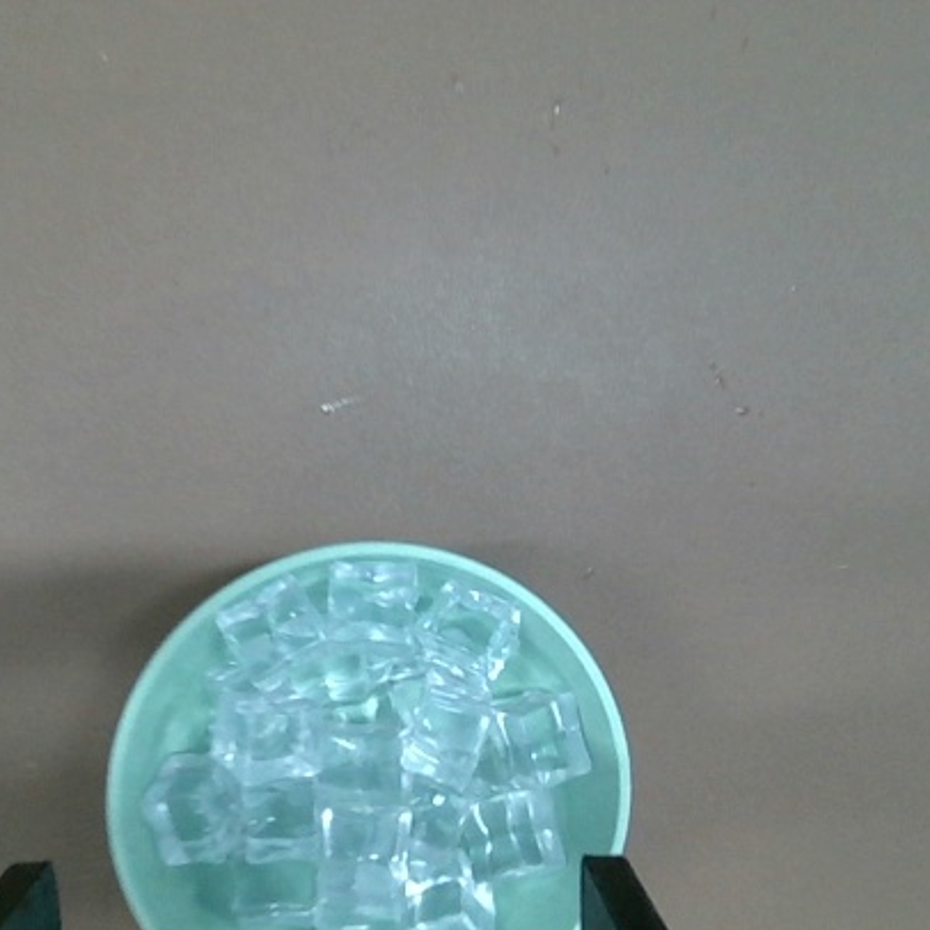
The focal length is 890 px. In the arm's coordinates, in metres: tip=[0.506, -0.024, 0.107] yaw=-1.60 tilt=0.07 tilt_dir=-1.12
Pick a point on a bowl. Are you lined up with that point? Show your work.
Bowl: pixel (150, 905)
Going straight down, the gripper lands at: (318, 747)
Error right in the picture ≈ -0.044 m
Error up in the picture ≈ -0.035 m
Picture right, in the arm's axes = (cos(yaw), sin(yaw)) = (cos(-1.60), sin(-1.60)) = (-0.029, -1.000)
Picture up, in the arm's axes = (-sin(yaw), cos(yaw)) = (1.000, -0.029)
Move = error right × picture right + error up × picture up = -0.044 × (-0.029, -1.000) + (-0.035) × (1.000, -0.029) = (-0.034, 0.045) m
Goal = tip + move = (0.506, -0.024) + (-0.034, 0.045) = (0.472, 0.021) m
Length of the move = √((-0.034)² + 0.045²) = 0.056 m
Lined up (within 0.02 m)? 0.056 ≥ 0.02, so no
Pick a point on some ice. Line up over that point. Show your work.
Ice: pixel (363, 768)
Going straight down, the gripper lands at: (318, 747)
Error right in the picture ≈ 0.012 m
Error up in the picture ≈ -0.008 m
Picture right, in the arm's axes = (cos(yaw), sin(yaw)) = (cos(-1.60), sin(-1.60)) = (-0.029, -1.000)
Picture up, in the arm's axes = (-sin(yaw), cos(yaw)) = (1.000, -0.029)
Move = error right × picture right + error up × picture up = 0.012 × (-0.029, -1.000) + (-0.008) × (1.000, -0.029) = (-0.008, -0.012) m
Goal = tip + move = (0.506, -0.024) + (-0.008, -0.012) = (0.498, -0.036) m
Length of the move = √((-0.008)² + (-0.012)²) = 0.014 m
Lined up before moving (within 0.02 m)? 0.014 < 0.02, so yes
